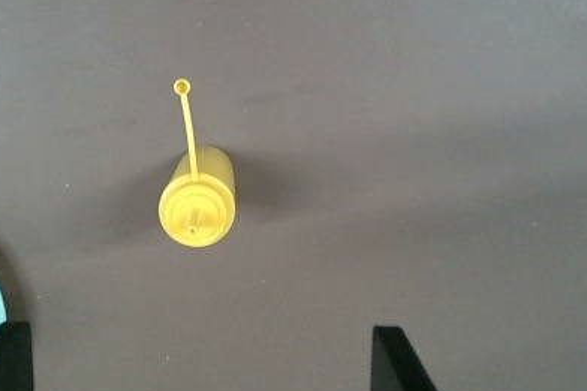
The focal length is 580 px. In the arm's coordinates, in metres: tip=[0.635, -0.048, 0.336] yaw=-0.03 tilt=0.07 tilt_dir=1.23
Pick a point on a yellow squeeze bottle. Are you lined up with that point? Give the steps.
Yellow squeeze bottle: pixel (196, 207)
Going straight down, the gripper lands at: (218, 209)
Offset right in the picture ≈ -0.013 m
Offset up in the picture ≈ 0.002 m
Picture right, in the arm's axes = (cos(yaw), sin(yaw)) = (cos(-0.03), sin(-0.03)) = (1.000, -0.030)
Picture up, in the arm's axes = (-sin(yaw), cos(yaw)) = (0.030, 1.000)
Move = offset right × picture right + offset up × picture up = -0.013 × (1.000, -0.030) + 0.002 × (0.030, 1.000) = (-0.013, 0.002) m
Target = tip + move = (0.635, -0.048) + (-0.013, 0.002) = (0.622, -0.046) m
Length of the move = √((-0.013)² + 0.002²) = 0.013 m
Lined up (within 0.02 m)? 0.013 < 0.02, so yes
